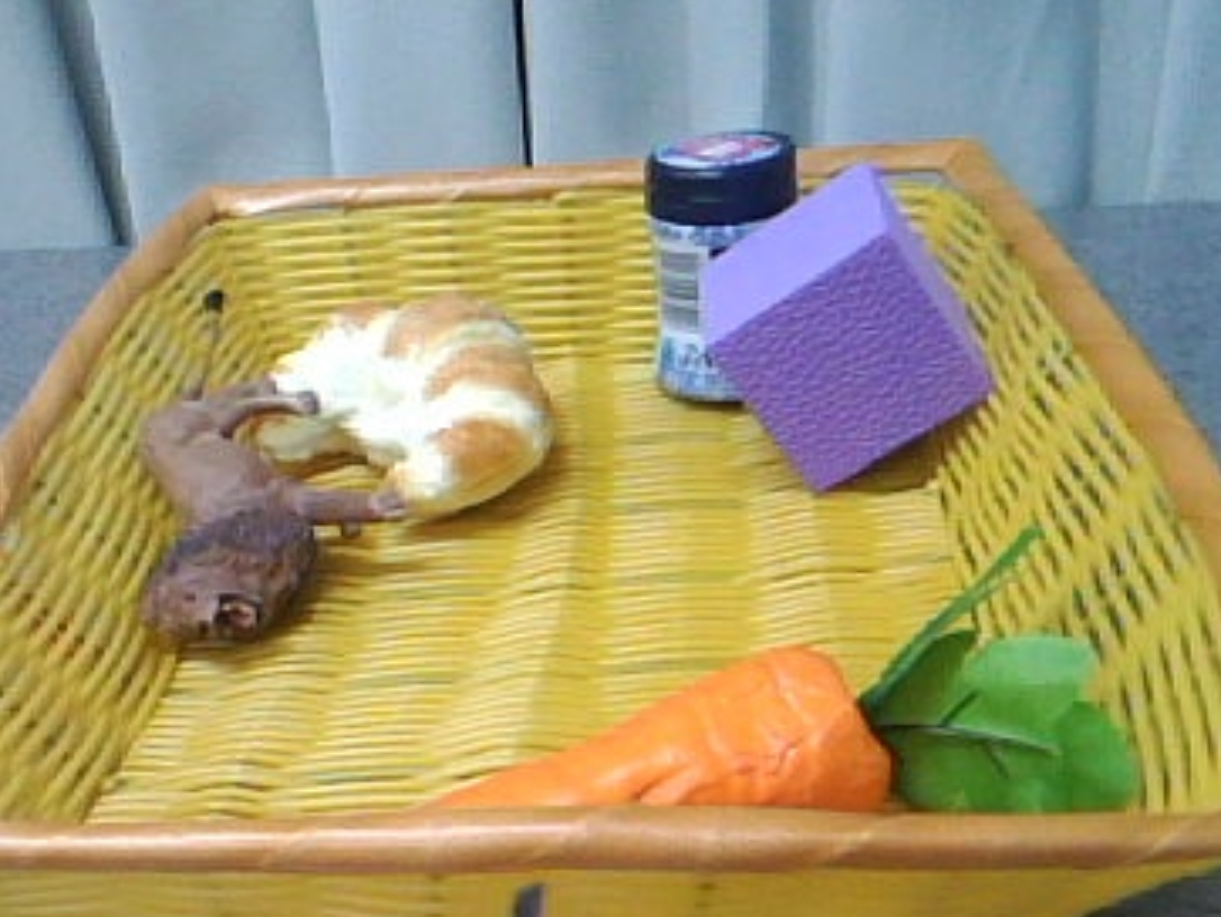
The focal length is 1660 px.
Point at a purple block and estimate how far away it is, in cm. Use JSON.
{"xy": [834, 318], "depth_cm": 46.0}
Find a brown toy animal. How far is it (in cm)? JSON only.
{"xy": [234, 568], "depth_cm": 43.9}
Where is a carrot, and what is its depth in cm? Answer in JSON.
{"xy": [767, 729], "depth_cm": 32.6}
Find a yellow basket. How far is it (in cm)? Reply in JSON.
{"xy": [656, 534], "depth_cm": 49.0}
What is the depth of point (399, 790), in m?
0.386
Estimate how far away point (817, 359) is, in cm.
46.7
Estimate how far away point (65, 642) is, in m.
0.416
